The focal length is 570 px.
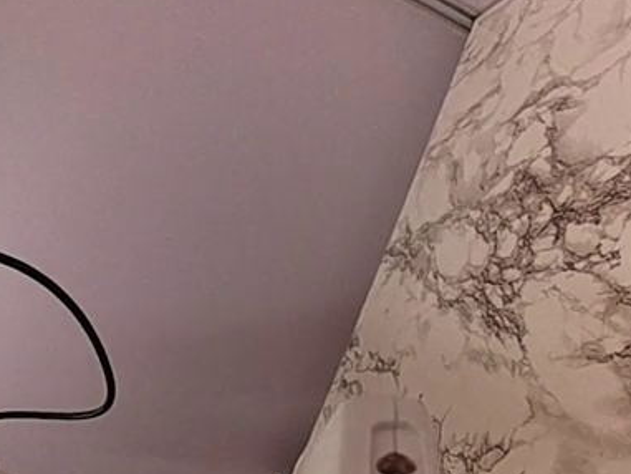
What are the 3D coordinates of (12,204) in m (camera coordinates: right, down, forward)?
(-0.402, -0.050, 0.687)

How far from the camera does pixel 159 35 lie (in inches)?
28.88

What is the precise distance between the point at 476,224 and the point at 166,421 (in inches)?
18.97

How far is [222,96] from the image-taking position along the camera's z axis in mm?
748

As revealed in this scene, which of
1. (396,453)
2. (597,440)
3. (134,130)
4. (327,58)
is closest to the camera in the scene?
(396,453)

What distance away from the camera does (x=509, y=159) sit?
1.587ft

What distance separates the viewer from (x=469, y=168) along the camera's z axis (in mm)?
562

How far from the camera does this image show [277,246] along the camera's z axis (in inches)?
29.62

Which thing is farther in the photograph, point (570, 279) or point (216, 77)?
point (216, 77)

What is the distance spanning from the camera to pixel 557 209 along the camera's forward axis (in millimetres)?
382

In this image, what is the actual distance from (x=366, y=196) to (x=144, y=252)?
12.03 inches

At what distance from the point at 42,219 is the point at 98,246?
86mm

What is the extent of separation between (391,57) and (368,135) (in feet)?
0.414

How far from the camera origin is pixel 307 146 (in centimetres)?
76.7

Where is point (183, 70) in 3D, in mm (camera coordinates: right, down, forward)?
(-179, -226, 739)

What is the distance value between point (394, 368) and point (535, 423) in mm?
240

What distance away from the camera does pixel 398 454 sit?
74mm

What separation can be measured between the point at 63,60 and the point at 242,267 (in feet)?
1.239

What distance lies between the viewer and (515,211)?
43.8cm

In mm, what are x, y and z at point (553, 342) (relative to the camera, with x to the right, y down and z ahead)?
(147, 63, 326)

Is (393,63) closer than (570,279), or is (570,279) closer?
(570,279)

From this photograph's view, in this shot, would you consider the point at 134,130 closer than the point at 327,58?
Yes

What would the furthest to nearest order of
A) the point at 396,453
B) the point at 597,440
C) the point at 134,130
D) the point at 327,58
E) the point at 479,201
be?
the point at 327,58
the point at 134,130
the point at 479,201
the point at 597,440
the point at 396,453
